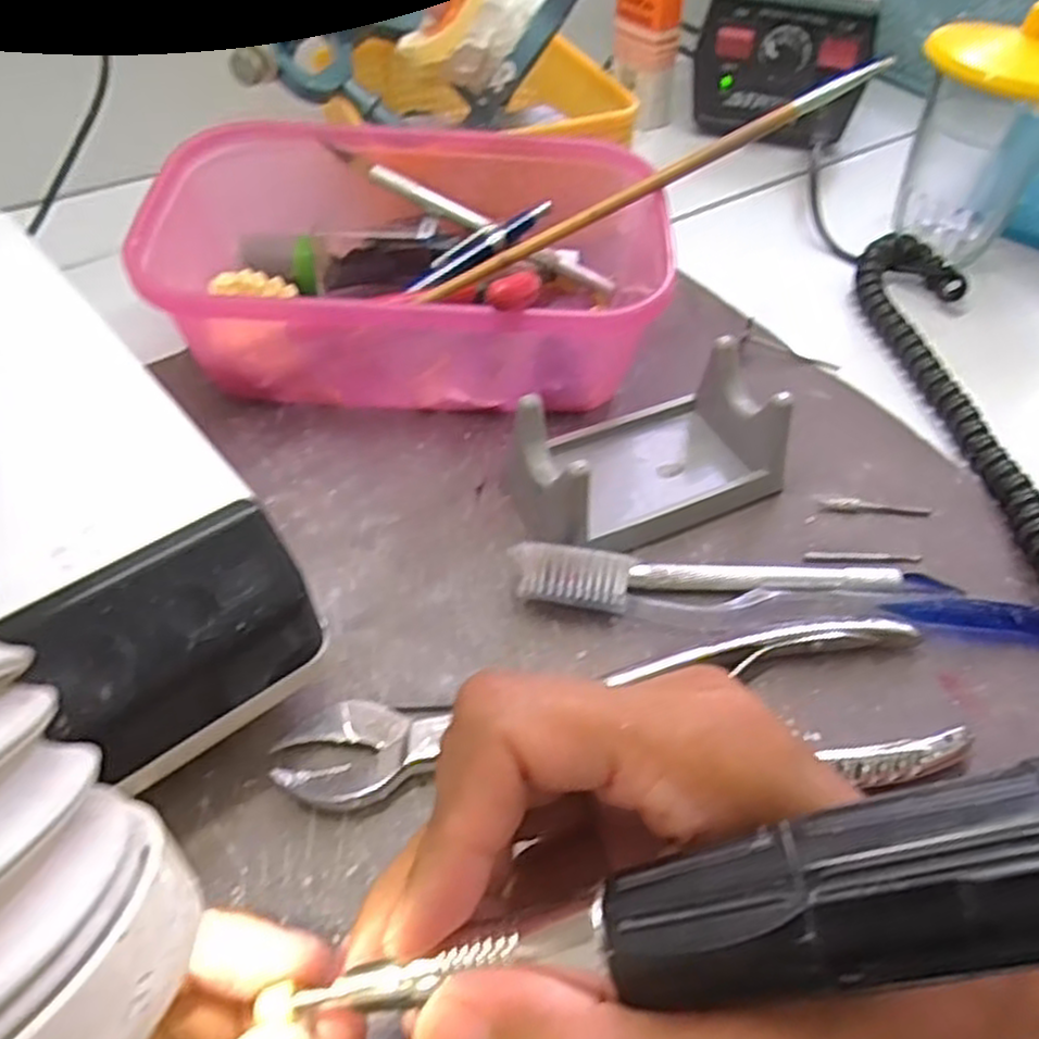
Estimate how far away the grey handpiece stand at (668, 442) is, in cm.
29.6
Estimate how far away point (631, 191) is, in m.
0.315
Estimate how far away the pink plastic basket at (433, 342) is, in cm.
33.7
